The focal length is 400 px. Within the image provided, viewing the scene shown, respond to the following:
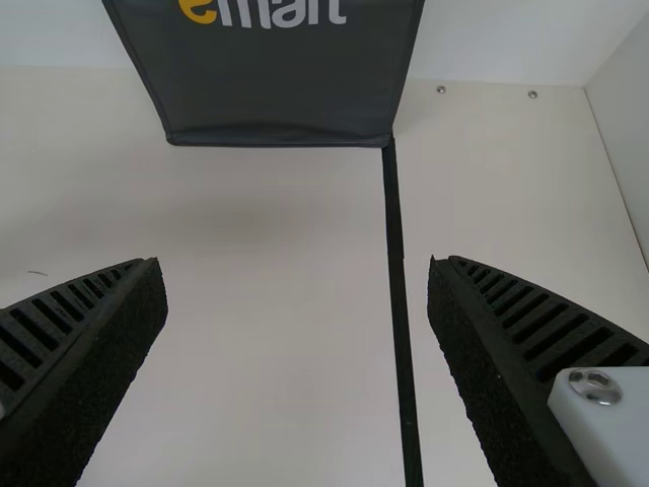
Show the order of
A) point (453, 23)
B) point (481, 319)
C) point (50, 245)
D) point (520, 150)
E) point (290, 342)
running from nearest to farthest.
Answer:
point (481, 319) → point (290, 342) → point (50, 245) → point (453, 23) → point (520, 150)

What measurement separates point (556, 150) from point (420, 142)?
194 mm

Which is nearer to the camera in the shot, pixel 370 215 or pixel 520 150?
pixel 370 215

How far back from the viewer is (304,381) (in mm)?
410

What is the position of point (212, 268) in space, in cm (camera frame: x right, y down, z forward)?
(-12.9, 2.9, 45.7)

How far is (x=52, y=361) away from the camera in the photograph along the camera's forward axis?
72 millimetres

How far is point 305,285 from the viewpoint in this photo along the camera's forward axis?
1.487ft

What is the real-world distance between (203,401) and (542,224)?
45.0 centimetres

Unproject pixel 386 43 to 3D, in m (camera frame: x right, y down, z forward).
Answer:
(0.061, -0.198, 0.392)

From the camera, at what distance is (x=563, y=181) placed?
1.751 feet

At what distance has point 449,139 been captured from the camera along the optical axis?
553 millimetres

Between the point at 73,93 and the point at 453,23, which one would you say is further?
the point at 73,93

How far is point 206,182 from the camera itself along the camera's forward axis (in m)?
0.505

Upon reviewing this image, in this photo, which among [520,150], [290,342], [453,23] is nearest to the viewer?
[290,342]

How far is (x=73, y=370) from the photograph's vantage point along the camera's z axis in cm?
7.2

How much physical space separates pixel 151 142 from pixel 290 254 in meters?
0.247

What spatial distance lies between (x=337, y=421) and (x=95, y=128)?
1.583ft

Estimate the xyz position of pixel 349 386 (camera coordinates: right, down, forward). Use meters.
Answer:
(0.025, 0.147, 0.411)

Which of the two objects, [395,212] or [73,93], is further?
[73,93]

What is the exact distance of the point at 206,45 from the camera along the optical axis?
0.383 meters

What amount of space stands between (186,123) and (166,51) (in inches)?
4.46

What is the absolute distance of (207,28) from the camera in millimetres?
363

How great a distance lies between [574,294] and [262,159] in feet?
1.370
